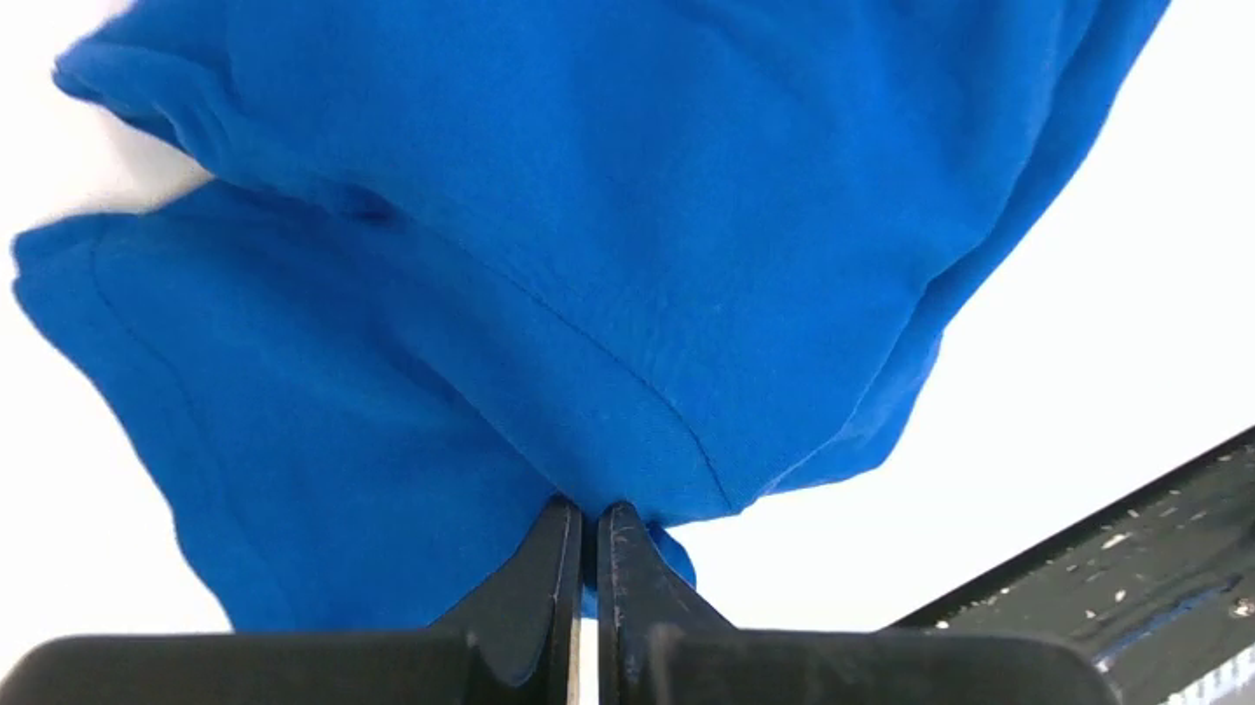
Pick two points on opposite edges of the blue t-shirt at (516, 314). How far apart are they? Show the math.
Actual size ≈ 23.4 cm
Opposite edges: (30, 314), (953, 314)
Size in pixels = 953 - 30 = 923 px
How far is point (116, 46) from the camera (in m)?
0.154
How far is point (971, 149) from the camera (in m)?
0.192
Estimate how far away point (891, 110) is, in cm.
18.4
